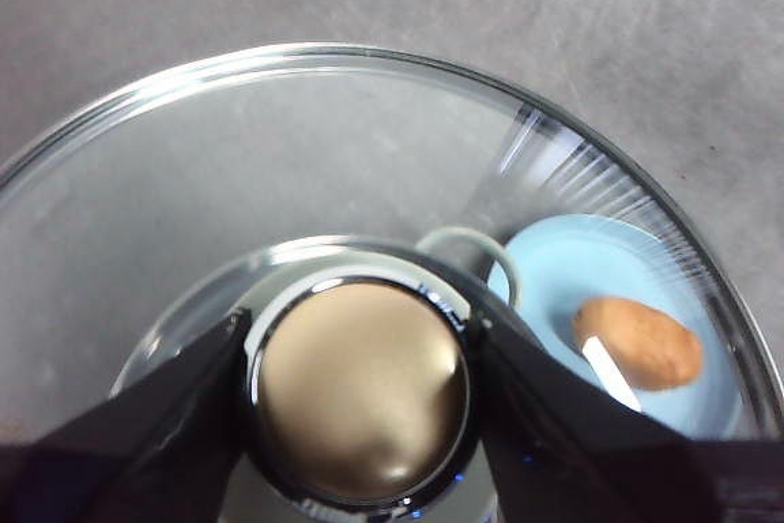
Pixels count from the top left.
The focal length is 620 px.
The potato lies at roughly 42.9 cm from the camera.
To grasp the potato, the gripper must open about 5.2 cm.
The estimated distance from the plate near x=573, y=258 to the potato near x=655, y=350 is 10.6 cm.
